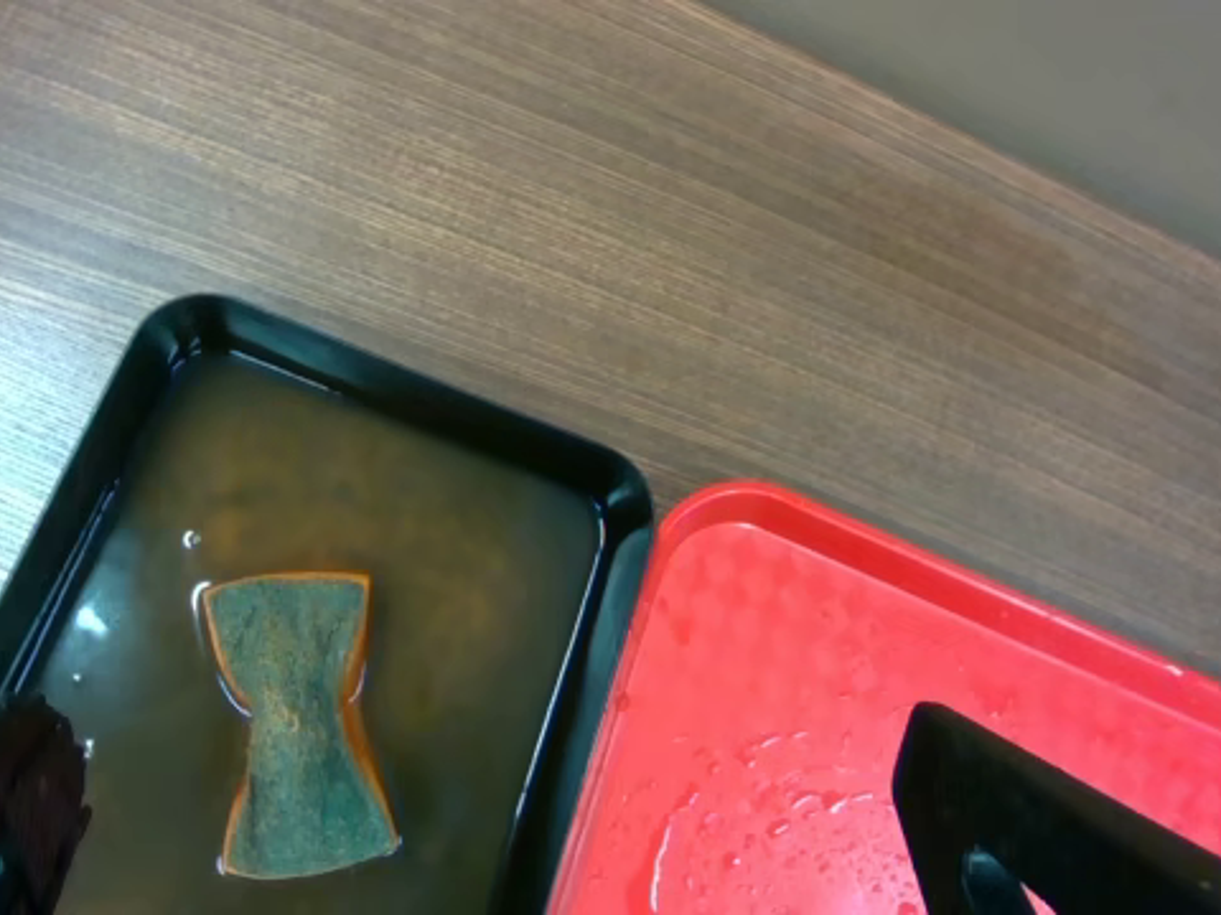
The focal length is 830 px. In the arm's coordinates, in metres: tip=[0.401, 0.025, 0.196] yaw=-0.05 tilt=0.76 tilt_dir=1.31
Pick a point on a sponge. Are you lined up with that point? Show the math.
Sponge: pixel (309, 824)
Where the gripper would land, going straight down: (372, 717)
Offset right in the image ≈ -0.018 m
Offset up in the image ≈ -0.031 m
Image right, in the arm's axes = (cos(yaw), sin(yaw)) = (cos(-0.05), sin(-0.05)) = (0.999, -0.050)
Image up, in the arm's axes = (-sin(yaw), cos(yaw)) = (0.050, 0.999)
Move = offset right × image right + offset up × image up = -0.018 × (0.999, -0.050) + (-0.031) × (0.050, 0.999) = (-0.020, -0.030) m
Target = tip + move = (0.401, 0.025) + (-0.020, -0.030) = (0.381, -0.005) m
Length of the move = √((-0.020)² + (-0.030)²) = 0.036 m
Lined up (within 0.02 m)? 0.036 ≥ 0.02, so no
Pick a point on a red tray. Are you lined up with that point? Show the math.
Red tray: pixel (810, 626)
Where the gripper would land, going straight down: (372, 717)
Offset right in the image ≈ 0.172 m
Offset up in the image ≈ 0.036 m
Image right, in the arm's axes = (cos(yaw), sin(yaw)) = (cos(-0.05), sin(-0.05)) = (0.999, -0.050)
Image up, in the arm's axes = (-sin(yaw), cos(yaw)) = (0.050, 0.999)
Move = offset right × image right + offset up × image up = 0.172 × (0.999, -0.050) + 0.036 × (0.050, 0.999) = (0.174, 0.027) m
Target = tip + move = (0.401, 0.025) + (0.174, 0.027) = (0.575, 0.052) m
Length of the move = √(0.174² + 0.027²) = 0.176 m
Lined up (within 0.02 m)? 0.176 ≥ 0.02, so no
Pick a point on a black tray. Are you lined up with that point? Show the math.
Black tray: pixel (199, 331)
Where the gripper would land, going straight down: (372, 717)
Offset right in the image ≈ -0.068 m
Offset up in the image ≈ 0.130 m
Image right, in the arm's axes = (cos(yaw), sin(yaw)) = (cos(-0.05), sin(-0.05)) = (0.999, -0.050)
Image up, in the arm's axes = (-sin(yaw), cos(yaw)) = (0.050, 0.999)
Move = offset right × image right + offset up × image up = -0.068 × (0.999, -0.050) + 0.130 × (0.050, 0.999) = (-0.061, 0.133) m
Target = tip + move = (0.401, 0.025) + (-0.061, 0.133) = (0.340, 0.158) m
Length of the move = √((-0.061)² + 0.133²) = 0.146 m
Lined up (within 0.02 m)? 0.146 ≥ 0.02, so no
